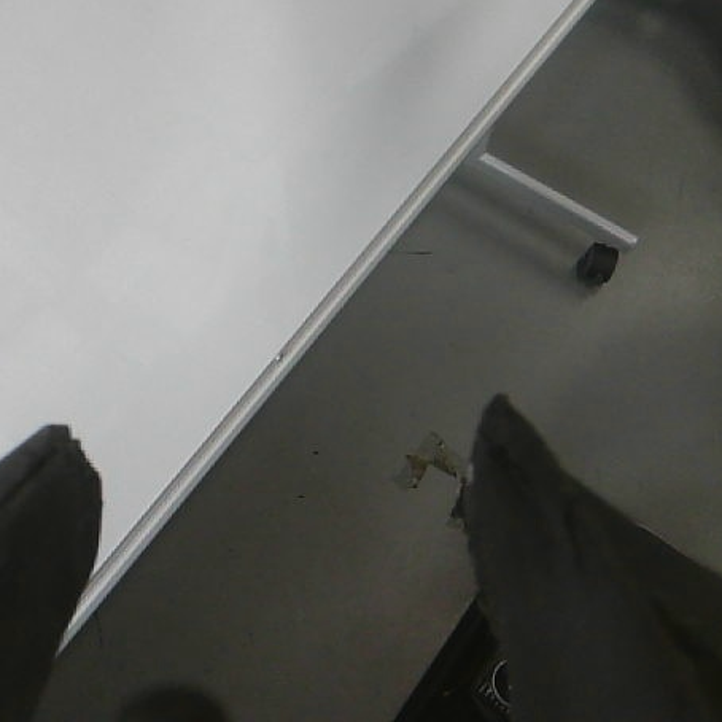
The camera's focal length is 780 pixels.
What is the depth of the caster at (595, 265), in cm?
122.3
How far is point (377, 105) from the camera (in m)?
0.503
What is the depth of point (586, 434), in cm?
117.4
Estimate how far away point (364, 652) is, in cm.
105.8
